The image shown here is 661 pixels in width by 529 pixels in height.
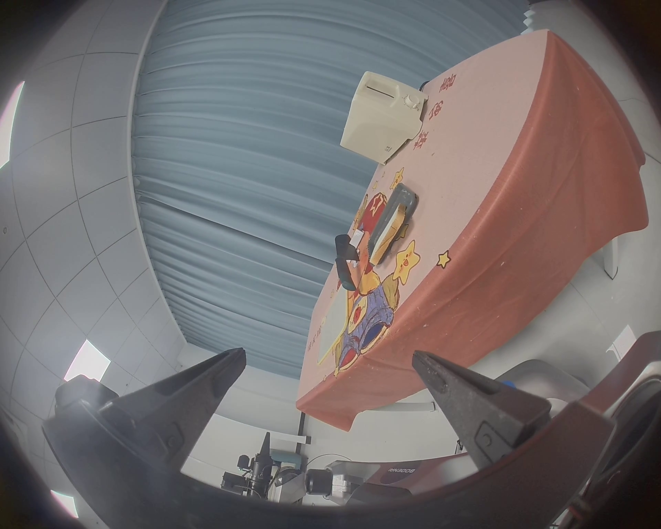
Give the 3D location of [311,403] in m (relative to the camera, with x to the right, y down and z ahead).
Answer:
(-0.069, 0.504, 0.544)

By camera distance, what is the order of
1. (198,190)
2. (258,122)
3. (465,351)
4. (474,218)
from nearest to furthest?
(474,218), (465,351), (258,122), (198,190)

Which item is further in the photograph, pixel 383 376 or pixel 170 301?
pixel 170 301

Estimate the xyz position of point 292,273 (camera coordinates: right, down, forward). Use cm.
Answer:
(-33.8, 8.4, 158.7)

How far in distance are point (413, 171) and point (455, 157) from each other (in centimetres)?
12.5

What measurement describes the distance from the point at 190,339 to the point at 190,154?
3429mm

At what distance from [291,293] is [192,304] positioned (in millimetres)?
1601

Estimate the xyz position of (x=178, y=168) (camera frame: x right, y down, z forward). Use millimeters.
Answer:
(-1226, -778, 1065)

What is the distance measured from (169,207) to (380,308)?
76.65 inches

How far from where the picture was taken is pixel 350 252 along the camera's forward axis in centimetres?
50.9

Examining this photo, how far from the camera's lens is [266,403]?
9.250ft

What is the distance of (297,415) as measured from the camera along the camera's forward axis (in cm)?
283.7

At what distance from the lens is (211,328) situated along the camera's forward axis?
7.915 feet

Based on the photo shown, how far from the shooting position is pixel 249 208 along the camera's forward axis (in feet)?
4.110

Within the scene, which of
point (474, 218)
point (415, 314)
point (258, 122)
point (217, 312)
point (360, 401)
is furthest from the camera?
point (217, 312)

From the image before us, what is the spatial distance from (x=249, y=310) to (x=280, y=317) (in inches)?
15.31

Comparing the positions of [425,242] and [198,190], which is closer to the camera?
[425,242]

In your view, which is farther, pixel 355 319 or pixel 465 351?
pixel 355 319

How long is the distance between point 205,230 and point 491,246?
1807mm

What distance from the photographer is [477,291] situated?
170mm

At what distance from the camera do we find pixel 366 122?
345 millimetres

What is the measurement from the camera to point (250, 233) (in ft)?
4.505

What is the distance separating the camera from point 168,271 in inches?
70.13
